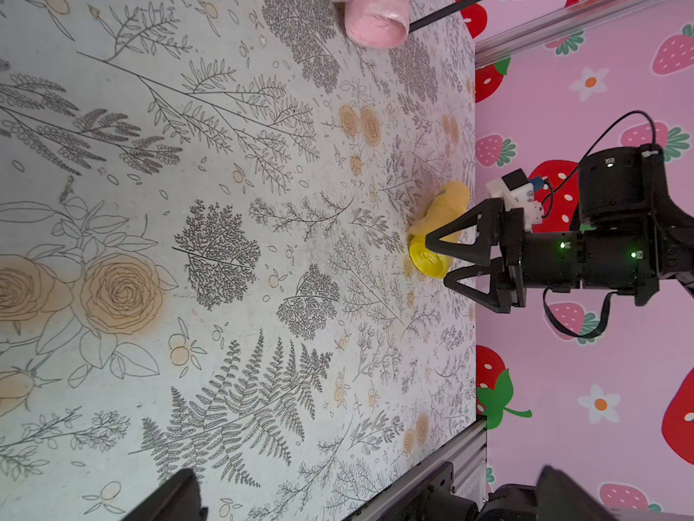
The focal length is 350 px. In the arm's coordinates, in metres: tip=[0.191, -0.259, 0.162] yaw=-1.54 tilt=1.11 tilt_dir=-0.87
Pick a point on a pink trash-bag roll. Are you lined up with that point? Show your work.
Pink trash-bag roll: pixel (379, 7)
Going straight down, the gripper lands at: (117, 411)
Offset right in the image ≈ 0.151 m
Offset up in the image ≈ 0.295 m
Image right, in the arm's axes = (cos(yaw), sin(yaw)) = (cos(-1.54), sin(-1.54)) = (0.031, -1.000)
Image up, in the arm's axes = (-sin(yaw), cos(yaw)) = (1.000, 0.031)
Move = offset right × image right + offset up × image up = 0.151 × (0.031, -1.000) + 0.295 × (1.000, 0.031) = (0.300, -0.142) m
New position = tip + move = (0.191, -0.259) + (0.300, -0.142) = (0.491, -0.401) m
Length of the move = √(0.300² + (-0.142)²) = 0.332 m
Lined up (within 0.02 m)? 0.332 ≥ 0.02, so no
